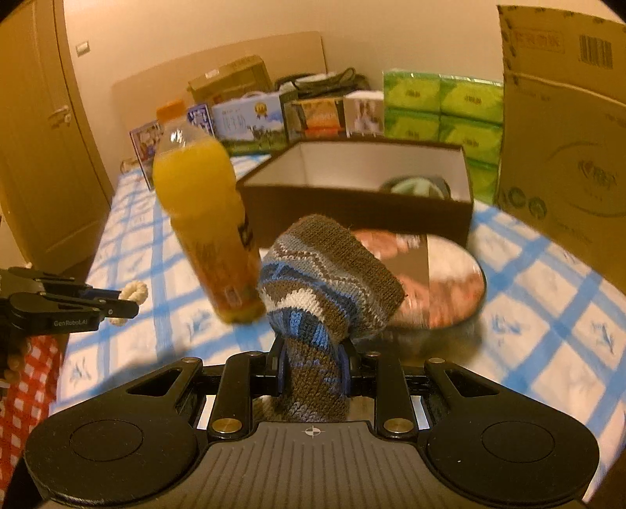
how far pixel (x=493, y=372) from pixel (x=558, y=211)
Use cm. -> 31.9 centimetres
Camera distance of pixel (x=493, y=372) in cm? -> 25.4 centimetres
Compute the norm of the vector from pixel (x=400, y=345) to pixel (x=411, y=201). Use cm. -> 16.5 centimetres
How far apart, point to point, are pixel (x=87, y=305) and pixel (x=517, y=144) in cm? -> 62.8 centimetres
